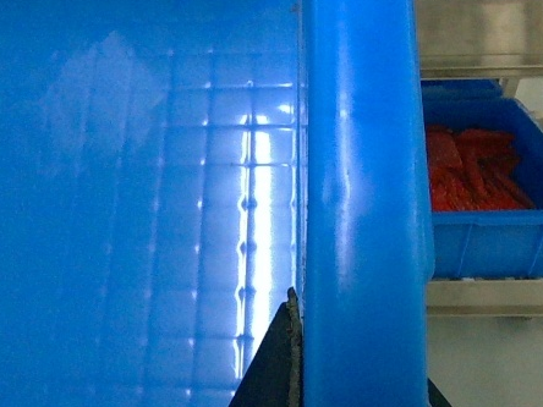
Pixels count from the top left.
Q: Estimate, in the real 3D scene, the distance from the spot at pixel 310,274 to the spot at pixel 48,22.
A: 26.0 centimetres
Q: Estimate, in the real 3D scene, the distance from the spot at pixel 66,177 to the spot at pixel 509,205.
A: 112.9 centimetres
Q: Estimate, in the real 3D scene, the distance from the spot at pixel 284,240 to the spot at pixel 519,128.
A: 125.4 centimetres
